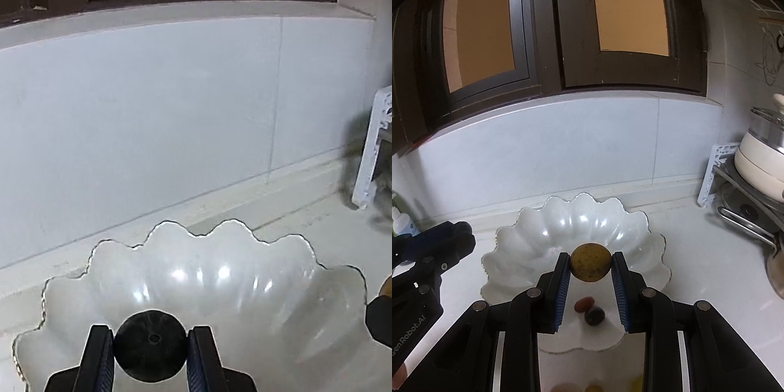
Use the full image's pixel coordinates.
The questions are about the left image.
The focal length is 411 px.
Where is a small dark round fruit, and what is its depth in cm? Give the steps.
Position in the image: (151, 346)
Opposite edges: (151, 310), (151, 383)
Size in the image = 383 − 310 = 73 px
Real size ≈ 2.2 cm
Distance from the camera = focal length × real size / size in the image = 411 × 2.2 / 73 = 12.4 cm
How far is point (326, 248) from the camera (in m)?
0.45
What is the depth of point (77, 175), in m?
0.34
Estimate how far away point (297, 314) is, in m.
0.34
